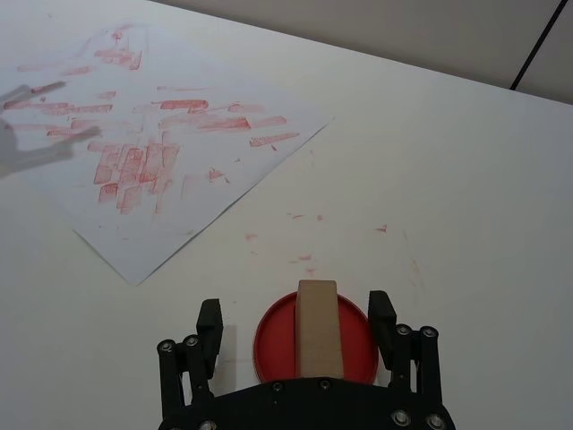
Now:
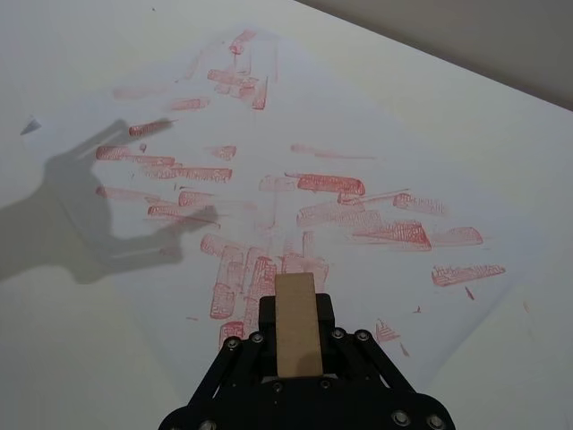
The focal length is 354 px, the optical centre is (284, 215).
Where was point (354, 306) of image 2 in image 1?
[195, 164]
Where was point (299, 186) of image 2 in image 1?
[161, 108]
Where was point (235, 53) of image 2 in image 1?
[116, 38]
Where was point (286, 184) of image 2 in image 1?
[151, 108]
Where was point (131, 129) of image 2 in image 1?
[32, 90]
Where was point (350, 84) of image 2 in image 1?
[202, 48]
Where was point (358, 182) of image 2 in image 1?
[204, 101]
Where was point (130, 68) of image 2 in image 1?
[31, 54]
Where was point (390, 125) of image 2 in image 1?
[229, 68]
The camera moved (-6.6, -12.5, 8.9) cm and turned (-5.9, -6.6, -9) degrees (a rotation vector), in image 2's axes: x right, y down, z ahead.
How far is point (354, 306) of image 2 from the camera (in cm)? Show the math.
Match in image 1: (195, 164)
Lens distortion: small
Without the rotation = (195, 164) rotated by (5.9, 6.6, 9) degrees = (248, 117)
Shift in y = 117 - 306 = -189 px
Pixels from centre = 117 - 215 = -98 px
Depth = (focal length * move down - pixels from centre * move ahead) / shift = (354 * (-12.5) - (-98) * 8.9) / (-189) = (-4425 - (-872.2)) / (-189) = -3552.8 / (-189) = 18.8 cm
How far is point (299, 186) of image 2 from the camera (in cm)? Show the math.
Match in image 1: (161, 108)
Lens distortion: small
Without the rotation = (161, 108) rotated by (5.9, 6.6, 9) degrees = (222, 56)
Shift in y = 56 - 186 = -130 px
Pixels from centre = 56 - 215 = -159 px
Depth = (focal length * move down - pixels from centre * move ahead) / shift = (354 * (-12.5) - (-159) * 8.9) / (-130) = (-4425 - (-1415.1)) / (-130) = -3009.9 / (-130) = 23.2 cm
